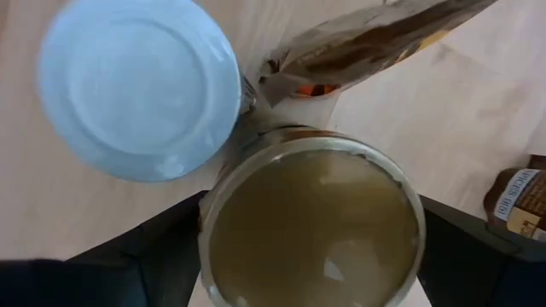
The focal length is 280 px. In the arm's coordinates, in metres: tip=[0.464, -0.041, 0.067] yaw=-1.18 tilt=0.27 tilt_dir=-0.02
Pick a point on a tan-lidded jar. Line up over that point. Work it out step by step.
Tan-lidded jar: pixel (311, 226)
Where the gripper would land: (301, 201)
Error right in the image ≈ -0.005 m, ignoring height (the point only appears right of the landing spot because of the viewpoint)
Error up in the image ≈ 0.005 m, ignoring height (the point only appears below the landing spot because of the viewpoint)
Image right, in the arm's axes = (cos(yaw), sin(yaw)) = (cos(-1.18), sin(-1.18)) = (0.381, -0.925)
Image up, in the arm's axes = (-sin(yaw), cos(yaw)) = (0.925, 0.381)
Move = error right × image right + error up × image up = -0.005 × (0.381, -0.925) + 0.005 × (0.925, 0.381) = (0.003, 0.007) m
New position = tip + move = (0.464, -0.041) + (0.003, 0.007) = (0.467, -0.034) m
Length of the move = √(0.003² + 0.007²) = 0.008 m
Lined up before the move (within 0.02 m)? 0.008 < 0.02, so yes
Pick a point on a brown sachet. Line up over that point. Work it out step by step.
Brown sachet: pixel (374, 38)
Where the gripper would land: (301, 201)
Error right in the image ≈ 0.009 m
Error up in the image ≈ 0.050 m
Image right, in the arm's axes = (cos(yaw), sin(yaw)) = (cos(-1.18), sin(-1.18)) = (0.381, -0.925)
Image up, in the arm's axes = (-sin(yaw), cos(yaw)) = (0.925, 0.381)
Move = error right × image right + error up × image up = 0.009 × (0.381, -0.925) + 0.050 × (0.925, 0.381) = (0.050, 0.011) m
New position = tip + move = (0.464, -0.041) + (0.050, 0.011) = (0.514, -0.030) m
Length of the move = √(0.050² + 0.011²) = 0.051 m
Lined up before the move (within 0.02 m)? 0.051 ≥ 0.02, so no
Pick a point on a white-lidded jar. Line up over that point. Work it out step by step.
White-lidded jar: pixel (139, 88)
Where the gripper would land: (301, 201)
Error right in the image ≈ -0.045 m
Error up in the image ≈ 0.039 m
Image right, in the arm's axes = (cos(yaw), sin(yaw)) = (cos(-1.18), sin(-1.18)) = (0.381, -0.925)
Image up, in the arm's axes = (-sin(yaw), cos(yaw)) = (0.925, 0.381)
Move = error right × image right + error up × image up = -0.045 × (0.381, -0.925) + 0.039 × (0.925, 0.381) = (0.019, 0.056) m
New position = tip + move = (0.464, -0.041) + (0.019, 0.056) = (0.483, 0.015) m
Length of the move = √(0.019² + 0.056²) = 0.059 m
Lined up before the move (within 0.02 m)? 0.059 ≥ 0.02, so no
